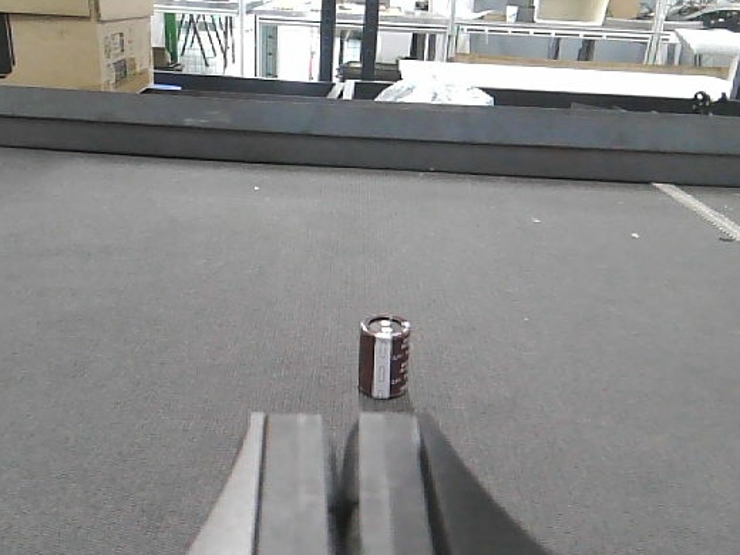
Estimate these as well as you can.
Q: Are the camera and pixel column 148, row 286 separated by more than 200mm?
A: Yes.
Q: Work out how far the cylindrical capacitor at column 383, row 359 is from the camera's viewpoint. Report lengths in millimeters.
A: Roughly 399mm.
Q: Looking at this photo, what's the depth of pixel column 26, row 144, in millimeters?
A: Roughly 875mm.
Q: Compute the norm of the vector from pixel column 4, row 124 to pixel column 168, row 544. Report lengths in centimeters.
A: Roughly 74.5cm.
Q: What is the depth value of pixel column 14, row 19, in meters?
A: Roughly 0.846m.
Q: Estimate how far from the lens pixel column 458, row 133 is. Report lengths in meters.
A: Roughly 0.879m.
